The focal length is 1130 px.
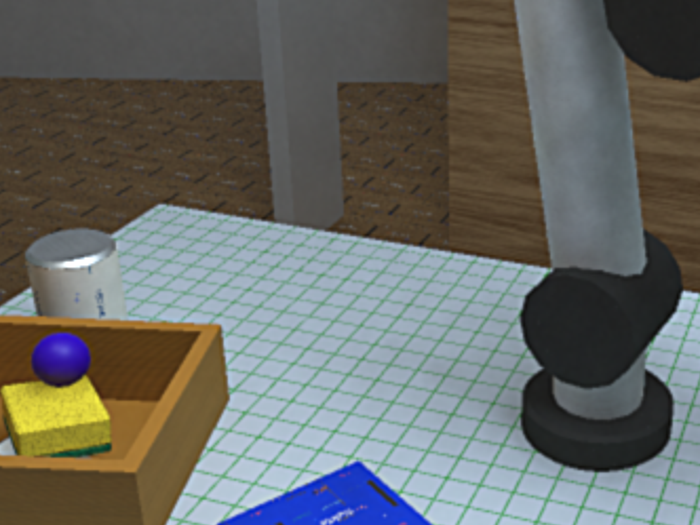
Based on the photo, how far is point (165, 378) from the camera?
39.33 inches

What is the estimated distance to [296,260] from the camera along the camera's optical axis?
4.092 feet

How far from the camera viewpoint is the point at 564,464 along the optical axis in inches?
34.99

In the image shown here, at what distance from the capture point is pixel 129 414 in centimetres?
99.7

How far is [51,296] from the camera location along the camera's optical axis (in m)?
1.031

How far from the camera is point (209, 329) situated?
3.189ft

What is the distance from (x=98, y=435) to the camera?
2.926 feet

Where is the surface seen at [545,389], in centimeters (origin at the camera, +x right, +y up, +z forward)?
(16.2, -10.6, 93.3)

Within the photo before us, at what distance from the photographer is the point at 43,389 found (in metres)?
0.948

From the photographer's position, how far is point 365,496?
0.861 meters
